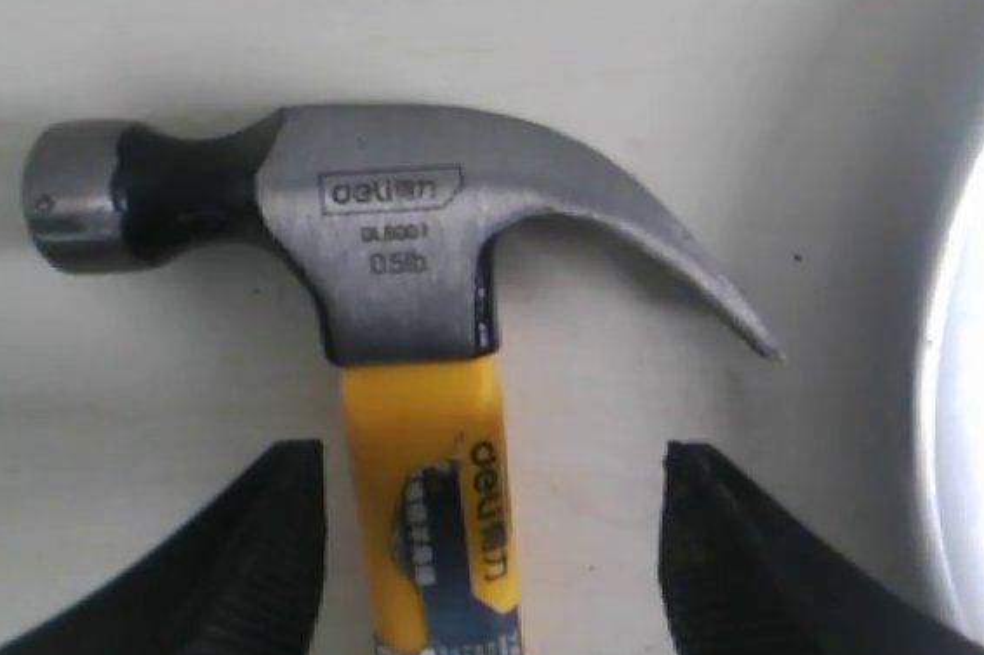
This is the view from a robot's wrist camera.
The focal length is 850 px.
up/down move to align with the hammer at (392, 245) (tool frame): 36 millimetres up.
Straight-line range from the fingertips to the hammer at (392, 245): 39 millimetres.
